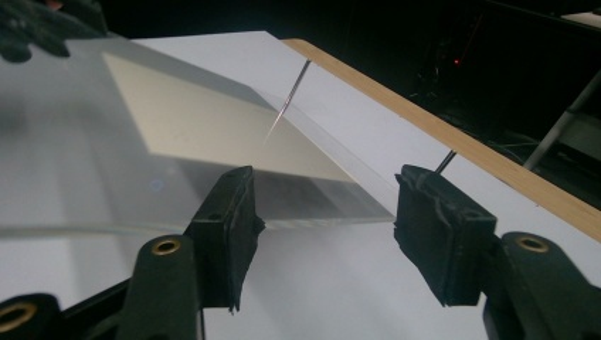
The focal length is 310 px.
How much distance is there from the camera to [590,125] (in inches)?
51.67

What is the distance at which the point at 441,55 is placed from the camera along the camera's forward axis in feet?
5.821

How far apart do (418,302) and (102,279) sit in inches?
8.87

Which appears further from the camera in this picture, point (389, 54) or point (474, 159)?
point (389, 54)

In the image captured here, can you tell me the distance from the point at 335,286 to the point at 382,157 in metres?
0.183

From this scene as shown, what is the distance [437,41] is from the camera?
5.528 ft

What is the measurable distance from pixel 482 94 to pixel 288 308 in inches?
73.15

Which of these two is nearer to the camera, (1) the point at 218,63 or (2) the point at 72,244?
(2) the point at 72,244

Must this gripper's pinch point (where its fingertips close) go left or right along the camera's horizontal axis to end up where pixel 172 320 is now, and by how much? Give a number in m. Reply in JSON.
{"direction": "left", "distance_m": 0.027}

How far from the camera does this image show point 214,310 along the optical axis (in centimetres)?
20.3

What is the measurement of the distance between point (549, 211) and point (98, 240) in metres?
0.467

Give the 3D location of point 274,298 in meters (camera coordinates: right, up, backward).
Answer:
(-0.018, -0.090, -0.216)

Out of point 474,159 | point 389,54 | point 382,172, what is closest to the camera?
point 382,172

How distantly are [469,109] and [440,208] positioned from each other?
1980 millimetres

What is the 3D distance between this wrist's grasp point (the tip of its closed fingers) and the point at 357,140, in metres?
0.285

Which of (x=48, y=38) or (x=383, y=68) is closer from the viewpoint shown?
(x=48, y=38)

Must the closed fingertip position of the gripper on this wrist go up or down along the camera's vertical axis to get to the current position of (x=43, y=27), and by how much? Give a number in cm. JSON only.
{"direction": "up", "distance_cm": 10.7}

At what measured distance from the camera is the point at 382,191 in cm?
31.5

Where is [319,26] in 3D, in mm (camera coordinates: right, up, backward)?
(90, 655, -1402)

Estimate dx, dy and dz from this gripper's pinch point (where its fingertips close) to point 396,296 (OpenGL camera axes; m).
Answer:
(0.063, -0.089, -0.117)

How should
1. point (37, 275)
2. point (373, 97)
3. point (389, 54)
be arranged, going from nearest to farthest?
point (37, 275) → point (373, 97) → point (389, 54)

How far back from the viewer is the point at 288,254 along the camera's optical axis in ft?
0.804

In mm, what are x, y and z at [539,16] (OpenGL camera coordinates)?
(660, 424, -844)

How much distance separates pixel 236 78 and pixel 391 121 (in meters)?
0.243

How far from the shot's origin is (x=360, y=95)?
48.9 cm

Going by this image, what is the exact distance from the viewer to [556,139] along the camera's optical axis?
138.7 centimetres

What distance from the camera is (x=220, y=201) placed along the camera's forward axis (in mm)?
72
